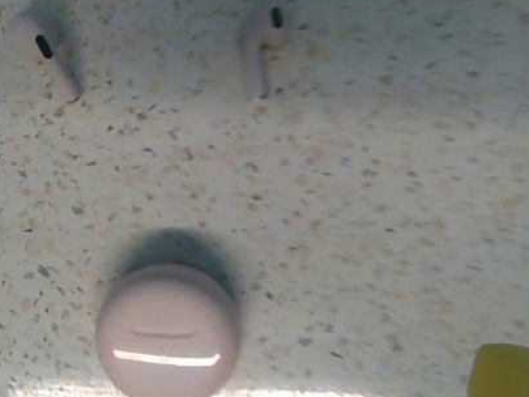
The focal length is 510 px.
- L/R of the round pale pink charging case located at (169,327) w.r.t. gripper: left
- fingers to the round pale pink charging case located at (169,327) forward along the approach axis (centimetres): 5.8
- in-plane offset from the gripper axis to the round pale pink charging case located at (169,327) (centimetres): 1.4 to the left, 4.2 down
